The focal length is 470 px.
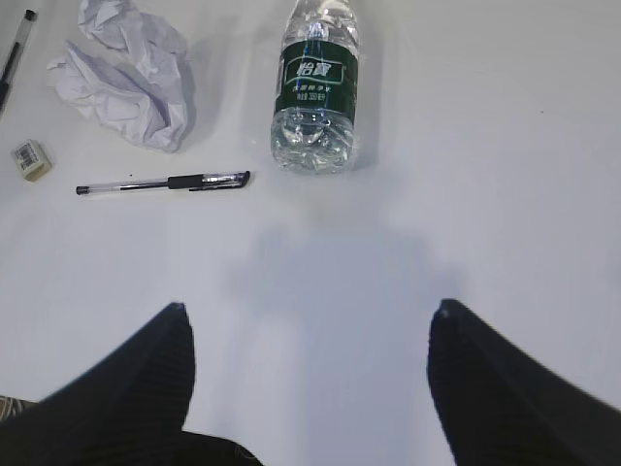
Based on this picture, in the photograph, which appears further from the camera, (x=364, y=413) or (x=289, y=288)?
(x=289, y=288)

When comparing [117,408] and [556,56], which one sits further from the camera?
[556,56]

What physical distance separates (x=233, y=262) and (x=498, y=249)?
192 mm

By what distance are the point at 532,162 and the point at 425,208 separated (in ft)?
0.267

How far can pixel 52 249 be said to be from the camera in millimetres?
401

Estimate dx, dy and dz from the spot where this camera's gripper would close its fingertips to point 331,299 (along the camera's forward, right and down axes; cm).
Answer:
(21.9, 1.4, 3.5)

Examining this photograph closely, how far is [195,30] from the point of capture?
1.448 ft

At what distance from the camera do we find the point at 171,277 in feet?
1.219

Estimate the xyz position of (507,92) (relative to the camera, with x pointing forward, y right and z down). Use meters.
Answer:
(0.362, 0.147, -0.092)

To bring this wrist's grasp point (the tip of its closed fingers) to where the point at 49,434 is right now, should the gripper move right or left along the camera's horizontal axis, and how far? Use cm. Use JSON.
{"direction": "left", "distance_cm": 3.6}

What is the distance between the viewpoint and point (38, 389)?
1.203ft

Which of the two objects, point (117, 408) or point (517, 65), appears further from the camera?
point (517, 65)

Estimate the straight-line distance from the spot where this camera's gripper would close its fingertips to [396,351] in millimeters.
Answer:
218

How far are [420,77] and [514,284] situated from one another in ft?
0.575

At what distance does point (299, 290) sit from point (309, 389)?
68 millimetres

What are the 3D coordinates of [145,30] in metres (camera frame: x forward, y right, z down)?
(0.359, -0.126, -0.138)

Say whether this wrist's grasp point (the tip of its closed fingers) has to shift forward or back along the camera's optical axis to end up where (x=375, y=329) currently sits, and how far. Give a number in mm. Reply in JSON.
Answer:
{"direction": "forward", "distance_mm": 207}

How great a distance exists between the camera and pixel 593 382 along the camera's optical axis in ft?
0.959

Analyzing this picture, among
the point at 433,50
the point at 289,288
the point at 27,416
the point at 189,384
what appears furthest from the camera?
the point at 433,50

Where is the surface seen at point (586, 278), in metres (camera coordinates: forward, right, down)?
(0.311, 0.177, 0.041)

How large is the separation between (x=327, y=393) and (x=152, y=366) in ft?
0.820

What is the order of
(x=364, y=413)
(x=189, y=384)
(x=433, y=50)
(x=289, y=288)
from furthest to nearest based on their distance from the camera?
1. (x=433, y=50)
2. (x=289, y=288)
3. (x=364, y=413)
4. (x=189, y=384)

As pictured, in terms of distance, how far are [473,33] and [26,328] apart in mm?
428

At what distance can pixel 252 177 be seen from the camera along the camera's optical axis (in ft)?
1.259

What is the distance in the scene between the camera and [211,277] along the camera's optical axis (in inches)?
14.37

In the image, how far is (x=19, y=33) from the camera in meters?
0.482

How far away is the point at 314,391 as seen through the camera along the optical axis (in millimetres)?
324
